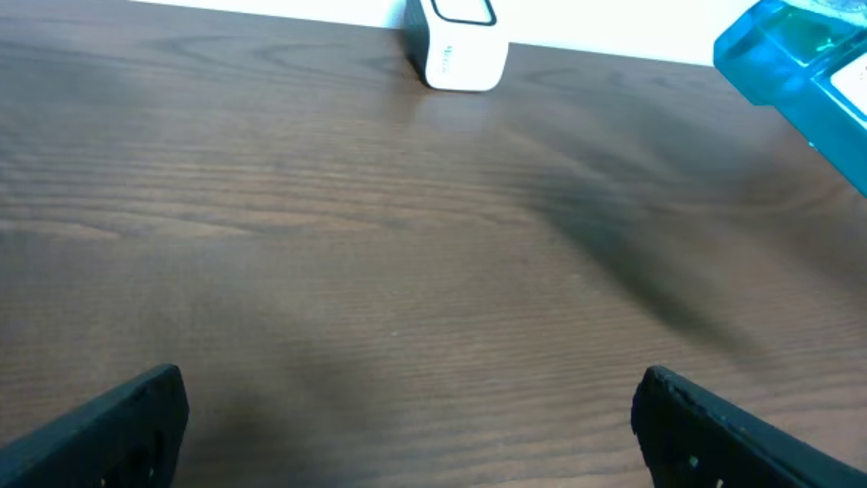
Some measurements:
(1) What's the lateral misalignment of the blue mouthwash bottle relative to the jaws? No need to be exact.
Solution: 14 centimetres to the right
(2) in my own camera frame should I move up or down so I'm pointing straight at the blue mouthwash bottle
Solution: up
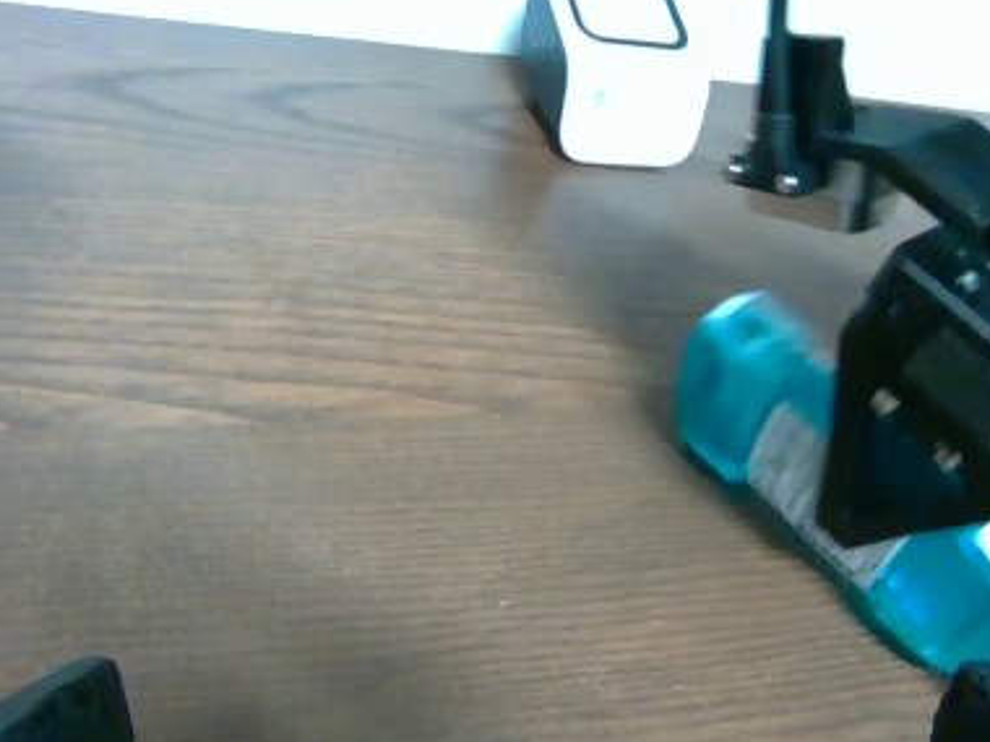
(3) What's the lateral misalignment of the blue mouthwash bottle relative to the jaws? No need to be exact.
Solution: 13 centimetres to the right
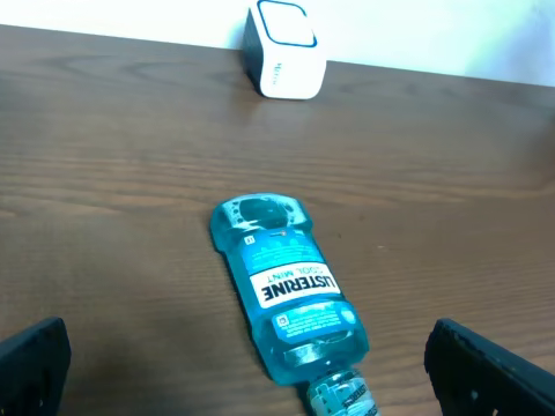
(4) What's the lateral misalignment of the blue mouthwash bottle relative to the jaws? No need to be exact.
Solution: 4 centimetres to the right
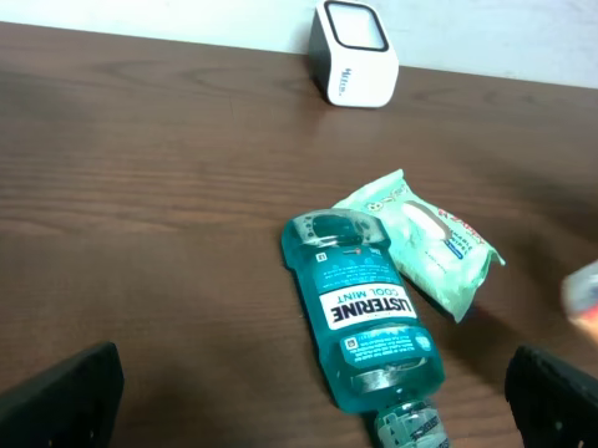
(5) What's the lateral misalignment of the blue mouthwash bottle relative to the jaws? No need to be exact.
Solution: 4 centimetres to the right
